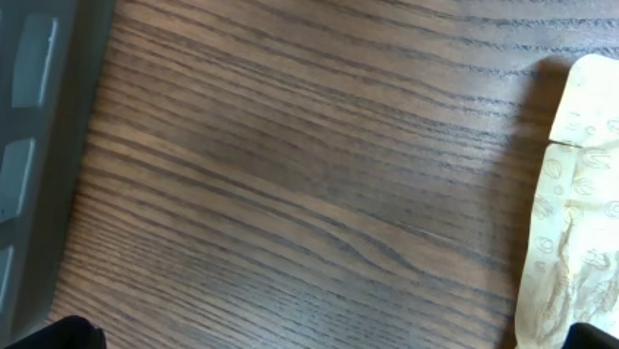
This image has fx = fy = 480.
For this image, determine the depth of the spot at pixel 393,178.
~0.17 metres
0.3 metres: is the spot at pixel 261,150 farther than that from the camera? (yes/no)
No
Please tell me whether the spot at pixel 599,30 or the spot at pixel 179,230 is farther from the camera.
The spot at pixel 179,230
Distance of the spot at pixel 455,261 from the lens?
~0.17 metres
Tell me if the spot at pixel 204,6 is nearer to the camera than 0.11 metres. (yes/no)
No
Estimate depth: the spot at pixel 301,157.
~0.18 metres
